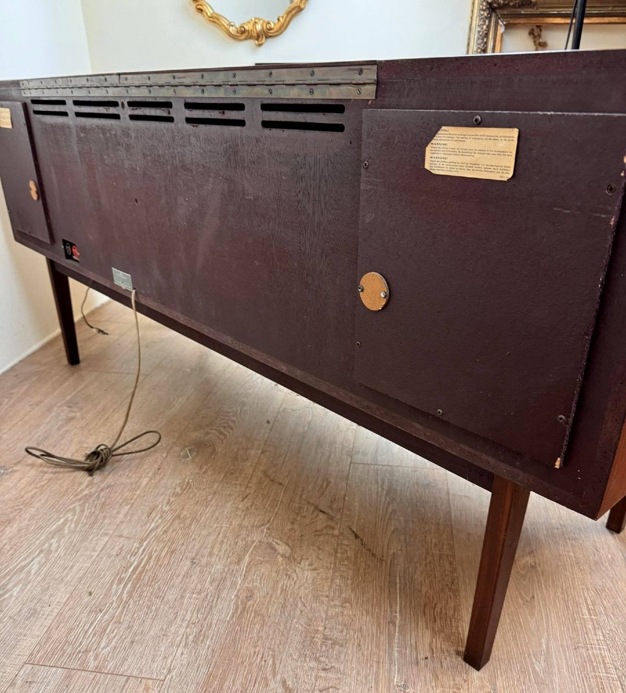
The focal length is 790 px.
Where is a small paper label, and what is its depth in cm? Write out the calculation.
Position in the image: (473, 152)
Opposite edges: (426, 153), (516, 150)
Size in the image = sqrt((516 - 426)^2 + (153 - 150)^2) = 90 px
Actual size ≈ 9.4 cm
Distance = focal length * actual size / size in the image = 790 * 9.4 / 90 = 82.5 cm
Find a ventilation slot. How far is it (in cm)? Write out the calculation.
Position in the image: (304, 107)
Opposite edges: (261, 107), (345, 108)
Size in the image = sqrt((345 - 261)^2 + (108 - 107)^2) = 84 px
Actual size ≈ 10.3 cm
Distance = focal length * actual size / size in the image = 790 * 10.3 / 84 = 96.9 cm
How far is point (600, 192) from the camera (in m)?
0.763
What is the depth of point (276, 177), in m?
1.035
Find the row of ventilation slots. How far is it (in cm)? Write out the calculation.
Position in the image: (203, 112)
Opposite edges: (30, 101), (344, 126)
Size in the image = sqrt((344 - 30)^2 + (126 - 101)^2) = 315 px
Actual size ≈ 43.7 cm
Distance = focal length * actual size / size in the image = 790 * 43.7 / 315 = 109.6 cm
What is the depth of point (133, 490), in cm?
144.8
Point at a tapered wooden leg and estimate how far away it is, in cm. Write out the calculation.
Position in the image: (495, 567)
Opposite edges: (474, 667), (511, 481)
Size in the image = sqrt((511 - 474)^2 + (667 - 481)^2) = 190 px
Actual size ≈ 24.8 cm
Distance = focal length * actual size / size in the image = 790 * 24.8 / 190 = 103.1 cm
